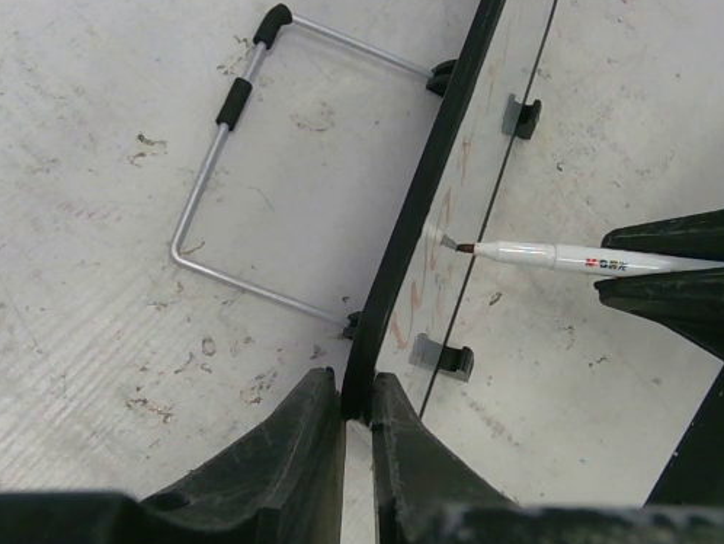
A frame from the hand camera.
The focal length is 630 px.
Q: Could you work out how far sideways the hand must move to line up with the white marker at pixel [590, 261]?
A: 8.2 centimetres right
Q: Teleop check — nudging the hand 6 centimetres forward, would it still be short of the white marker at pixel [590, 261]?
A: yep
